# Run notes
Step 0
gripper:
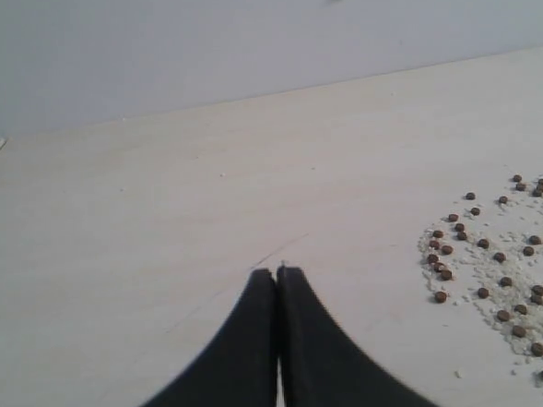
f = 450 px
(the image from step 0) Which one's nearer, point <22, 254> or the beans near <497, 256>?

the beans near <497, 256>

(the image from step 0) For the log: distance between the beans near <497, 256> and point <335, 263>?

12.6 cm

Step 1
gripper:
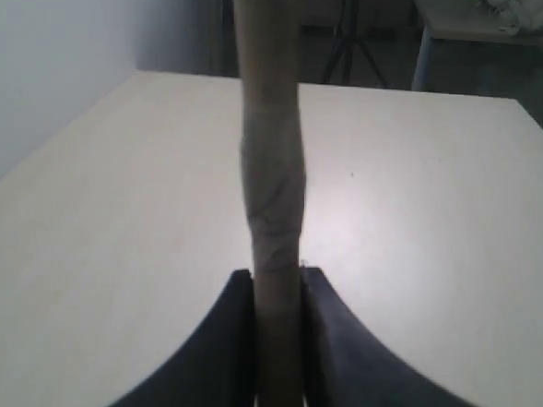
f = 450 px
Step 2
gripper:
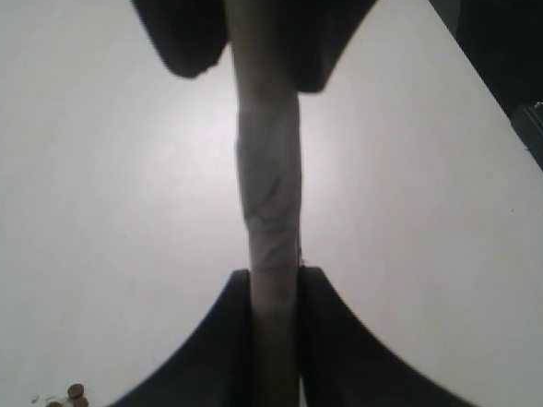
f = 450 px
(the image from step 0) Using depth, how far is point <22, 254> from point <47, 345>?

13.8 cm

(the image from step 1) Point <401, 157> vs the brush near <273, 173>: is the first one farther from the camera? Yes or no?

yes

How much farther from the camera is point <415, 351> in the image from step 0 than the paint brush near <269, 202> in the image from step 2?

22.0 cm

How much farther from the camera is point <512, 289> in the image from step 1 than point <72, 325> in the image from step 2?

13.1 cm

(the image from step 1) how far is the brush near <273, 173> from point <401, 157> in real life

56.1 cm

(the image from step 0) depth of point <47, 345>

36.2 cm

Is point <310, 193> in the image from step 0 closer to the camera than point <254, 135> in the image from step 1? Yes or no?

no

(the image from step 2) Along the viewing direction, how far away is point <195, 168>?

38.9 cm

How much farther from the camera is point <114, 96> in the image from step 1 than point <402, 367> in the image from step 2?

68.7 cm

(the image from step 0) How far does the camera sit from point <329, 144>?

54.5 cm

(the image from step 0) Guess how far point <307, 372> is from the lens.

7.2 cm

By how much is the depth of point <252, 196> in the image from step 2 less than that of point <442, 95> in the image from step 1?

73.5 cm

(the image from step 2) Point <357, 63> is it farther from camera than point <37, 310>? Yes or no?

yes

